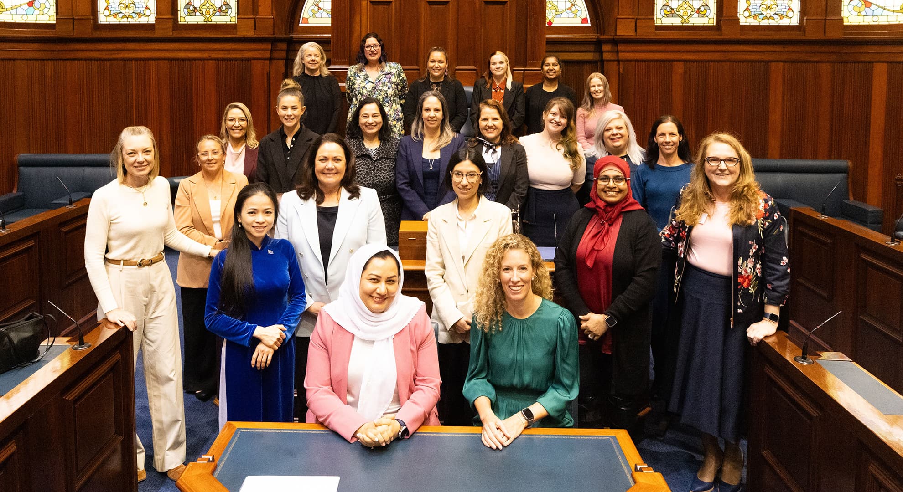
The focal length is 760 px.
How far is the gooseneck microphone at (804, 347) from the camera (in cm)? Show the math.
Edges: (837, 312), (808, 364)
True size across the view ≈ 19.8 cm
Apparent size = √((837 − 808)² + (364 − 312)²) = 60 px
Distance from the camera = focal length × true size ÷ apparent size = 760 × 19.8 ÷ 60 = 250.8 cm
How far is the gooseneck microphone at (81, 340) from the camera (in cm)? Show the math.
Edges: (50, 300), (79, 350)
True size across the view ≈ 19.1 cm
Apparent size = √((79 − 50)² + (350 − 300)²) = 58 px
Distance from the camera = focal length × true size ÷ apparent size = 760 × 19.1 ÷ 58 = 250.3 cm
